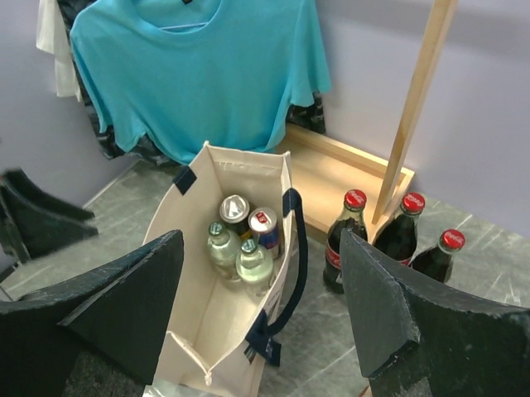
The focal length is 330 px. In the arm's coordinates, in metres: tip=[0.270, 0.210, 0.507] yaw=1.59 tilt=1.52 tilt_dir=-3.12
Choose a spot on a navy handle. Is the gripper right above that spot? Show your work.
Navy handle: at (260, 335)
Where the gripper would land: (300, 384)
Offset right in the image ~ -0.037 m
Offset up in the image ~ 0.022 m
Image right, in the arm's axes = (cos(yaw), sin(yaw)) = (cos(1.59), sin(1.59)) = (-0.019, 1.000)
Image up, in the arm's axes = (-sin(yaw), cos(yaw)) = (-1.000, -0.019)
Move = offset right * image right + offset up * image up = -0.037 * (-0.019, 1.000) + 0.022 * (-1.000, -0.019) = (-0.021, -0.037) m
New position = tip + move = (0.270, 0.210) + (-0.021, -0.037) = (0.249, 0.173) m
Length of the move = sqrt((-0.021)**2 + (-0.037)**2) = 0.043 m
Lined up (within 0.02 m)? 0.043 >= 0.02, so no
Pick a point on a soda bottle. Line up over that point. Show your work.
Soda bottle: at (350, 219)
Where the gripper would land: (300, 384)
Offset right in the image ~ 0.084 m
Offset up in the image ~ 0.168 m
Image right, in the arm's axes = (cos(yaw), sin(yaw)) = (cos(1.59), sin(1.59)) = (-0.019, 1.000)
Image up, in the arm's axes = (-sin(yaw), cos(yaw)) = (-1.000, -0.019)
Move = offset right * image right + offset up * image up = 0.084 * (-0.019, 1.000) + 0.168 * (-1.000, -0.019) = (-0.170, 0.081) m
New position = tip + move = (0.270, 0.210) + (-0.170, 0.081) = (0.100, 0.291) m
Length of the move = sqrt((-0.170)**2 + 0.081**2) = 0.188 m
Lined up before the move (within 0.02 m)? 0.188 >= 0.02, so no
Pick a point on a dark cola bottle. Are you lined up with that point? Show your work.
Dark cola bottle: at (433, 262)
Where the gripper would land: (300, 384)
Offset right in the image ~ 0.198 m
Offset up in the image ~ 0.126 m
Image right, in the arm's axes = (cos(yaw), sin(yaw)) = (cos(1.59), sin(1.59)) = (-0.019, 1.000)
Image up, in the arm's axes = (-sin(yaw), cos(yaw)) = (-1.000, -0.019)
Move = offset right * image right + offset up * image up = 0.198 * (-0.019, 1.000) + 0.126 * (-1.000, -0.019) = (-0.130, 0.196) m
New position = tip + move = (0.270, 0.210) + (-0.130, 0.196) = (0.140, 0.406) m
Length of the move = sqrt((-0.130)**2 + 0.196**2) = 0.235 m
Lined up (within 0.02 m)? 0.235 >= 0.02, so no
